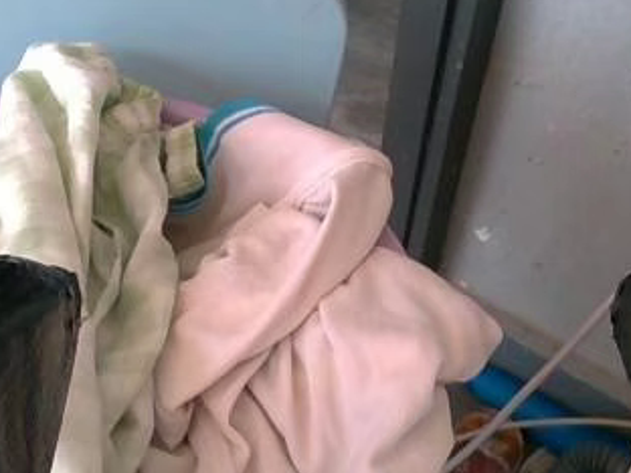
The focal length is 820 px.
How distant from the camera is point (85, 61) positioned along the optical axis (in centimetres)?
36.0

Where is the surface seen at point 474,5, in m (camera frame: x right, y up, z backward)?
(0.144, 0.211, -0.748)

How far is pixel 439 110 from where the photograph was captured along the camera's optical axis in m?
0.834

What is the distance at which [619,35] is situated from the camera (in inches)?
28.96

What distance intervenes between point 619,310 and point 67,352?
0.073 m

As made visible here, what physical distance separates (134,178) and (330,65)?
15.8cm

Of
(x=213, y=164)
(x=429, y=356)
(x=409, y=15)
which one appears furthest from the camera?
(x=409, y=15)

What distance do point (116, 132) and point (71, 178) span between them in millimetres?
44

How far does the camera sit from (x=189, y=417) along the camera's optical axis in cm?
28.0

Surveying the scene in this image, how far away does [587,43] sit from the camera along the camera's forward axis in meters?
0.759

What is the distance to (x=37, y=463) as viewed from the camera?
0.302 ft

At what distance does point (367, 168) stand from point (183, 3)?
16.9 centimetres

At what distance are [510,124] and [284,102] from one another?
0.470 metres

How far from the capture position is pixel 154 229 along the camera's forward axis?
11.69 inches

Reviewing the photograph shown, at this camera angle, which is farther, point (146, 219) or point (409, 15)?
point (409, 15)

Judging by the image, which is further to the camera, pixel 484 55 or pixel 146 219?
pixel 484 55

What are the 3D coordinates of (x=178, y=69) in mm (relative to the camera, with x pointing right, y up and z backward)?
(-73, 88, -430)

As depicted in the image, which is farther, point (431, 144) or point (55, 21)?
point (431, 144)

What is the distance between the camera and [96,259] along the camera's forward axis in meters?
0.282

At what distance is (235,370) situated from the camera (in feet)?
0.939

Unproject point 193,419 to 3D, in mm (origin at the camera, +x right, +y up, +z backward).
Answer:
(-42, -63, -281)

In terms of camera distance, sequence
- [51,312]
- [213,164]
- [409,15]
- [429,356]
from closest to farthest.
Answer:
[51,312]
[429,356]
[213,164]
[409,15]

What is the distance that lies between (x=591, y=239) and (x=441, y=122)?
20.2cm
